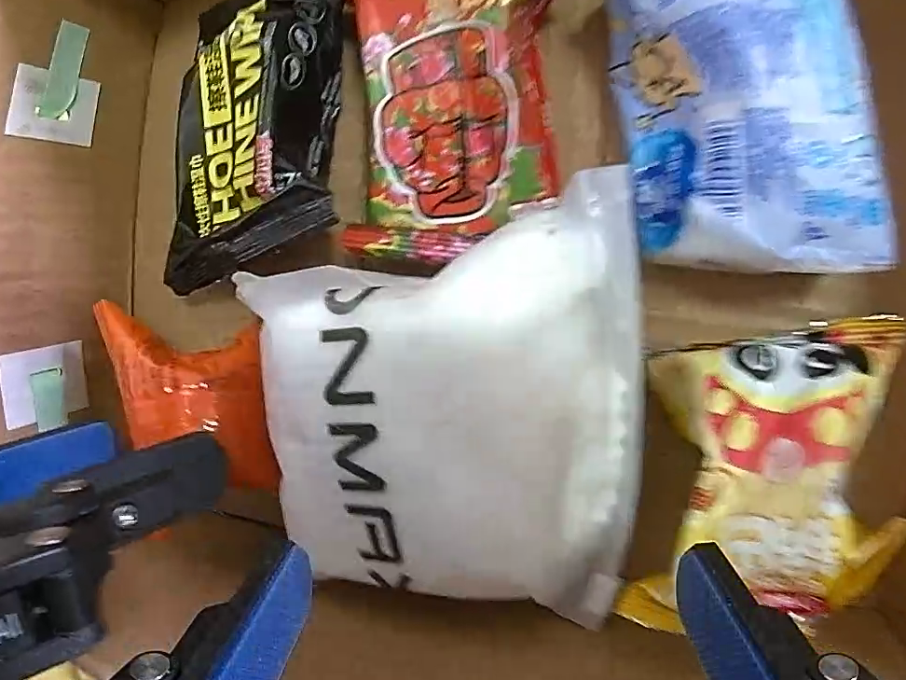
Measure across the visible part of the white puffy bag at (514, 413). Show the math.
Real size ≈ 9.8 cm
Edge pixels: (279, 463), (643, 387)
Size in pixels = √((643 − 279)² + (463 − 387)²) = 372 px
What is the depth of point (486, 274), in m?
0.134
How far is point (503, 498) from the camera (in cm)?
14.0
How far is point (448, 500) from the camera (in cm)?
14.0
